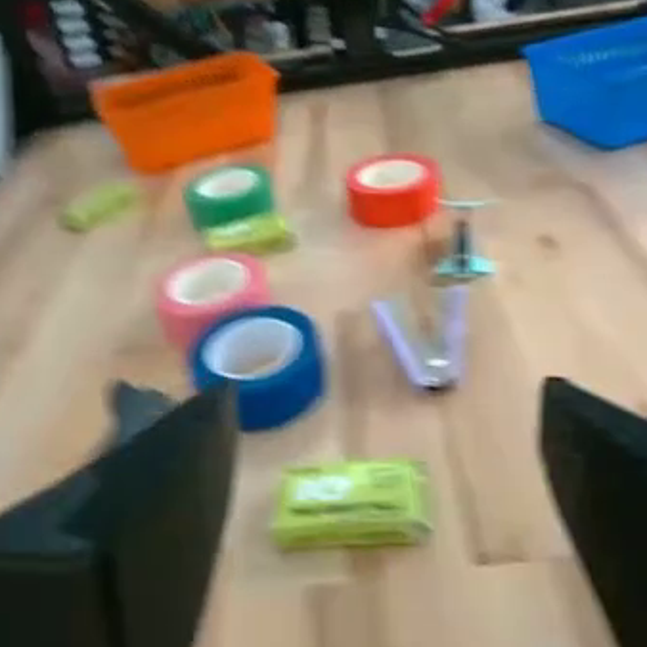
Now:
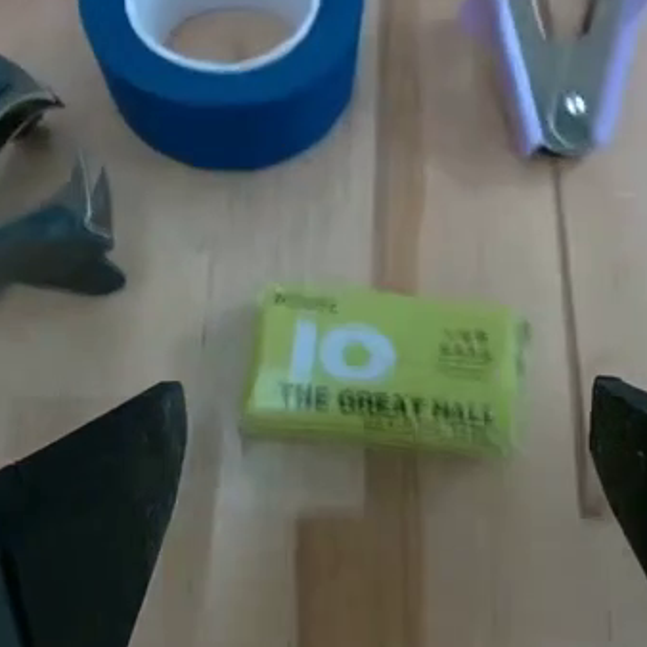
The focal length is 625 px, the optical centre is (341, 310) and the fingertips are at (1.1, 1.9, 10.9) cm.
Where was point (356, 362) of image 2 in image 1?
[330, 491]
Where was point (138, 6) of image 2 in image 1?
[214, 358]
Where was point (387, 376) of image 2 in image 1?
[347, 495]
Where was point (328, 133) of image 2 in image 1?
[313, 401]
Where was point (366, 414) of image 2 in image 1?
[336, 515]
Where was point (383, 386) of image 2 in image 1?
[345, 500]
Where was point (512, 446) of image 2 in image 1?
[418, 521]
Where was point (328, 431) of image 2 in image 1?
[319, 533]
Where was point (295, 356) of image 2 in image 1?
[299, 495]
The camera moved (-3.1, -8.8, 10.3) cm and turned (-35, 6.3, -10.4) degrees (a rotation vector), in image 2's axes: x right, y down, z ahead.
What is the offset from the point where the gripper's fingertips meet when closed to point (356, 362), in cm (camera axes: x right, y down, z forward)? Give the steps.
Match in image 1: (330, 491)
Lens distortion: small
Without the rotation = (330, 491) rotated by (35, -6.3, 10.4) degrees = (261, 86)
Parallax in y = 86 - 362 = -276 px
Pixels from centre = 86 - 310 = -224 px
Depth = (focal length * move down - pixels from centre * move ahead) / parallax = (625 * (-8.8) - (-224) * 10.3) / (-276) = (-5500 - (-2307.2)) / (-276) = -3192.8 / (-276) = 11.6 cm
Right of the camera = (x - centre x) * depth / focal length = (356 - 341) * 11.6 / 625 = 0.3 cm
Down from the camera = (y - centre y) * depth / focal length = (362 - 310) * 11.6 / 625 = 1.0 cm
From the fingertips = (right, down, depth) - fingertips = (0.3, 1.0, 11.6) - (1.1, 1.9, 10.9) = (-0.8, -0.9, 0.7) cm
Is that point where the fingertips would close? maybe
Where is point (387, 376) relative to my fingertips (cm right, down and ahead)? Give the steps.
Match in image 1: (347, 495)
Lens distortion: small
Without the rotation = (347, 495) rotated by (35, -6.3, 10.4) degrees = (278, 94)
Parallax in y = 94 - 376 = -282 px
Pixels from centre = 94 - 310 = -216 px
Depth = (focal length * move down - pixels from centre * move ahead) / parallax = (625 * (-8.8) - (-216) * 10.3) / (-282) = (-5500 - (-2224.8)) / (-282) = -3275.2 / (-282) = 11.6 cm
Right of the camera = (x - centre x) * depth / focal length = (387 - 341) * 11.6 / 625 = 0.9 cm
Down from the camera = (y - centre y) * depth / focal length = (376 - 310) * 11.6 / 625 = 1.2 cm
From the fingertips = (right, down, depth) - fingertips = (0.9, 1.2, 11.6) - (1.1, 1.9, 10.9) = (-0.2, -0.7, 0.7) cm
Is that point where the fingertips would close? maybe
